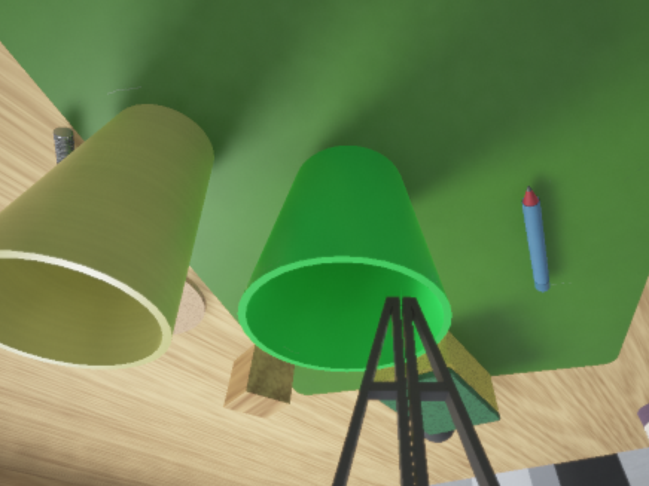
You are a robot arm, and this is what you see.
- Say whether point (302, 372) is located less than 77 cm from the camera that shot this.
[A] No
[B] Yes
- B
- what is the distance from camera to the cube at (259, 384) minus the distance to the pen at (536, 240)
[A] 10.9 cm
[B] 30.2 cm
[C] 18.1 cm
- A
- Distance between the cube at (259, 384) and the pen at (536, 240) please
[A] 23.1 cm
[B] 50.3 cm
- A
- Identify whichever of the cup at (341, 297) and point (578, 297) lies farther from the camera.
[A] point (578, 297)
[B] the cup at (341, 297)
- A
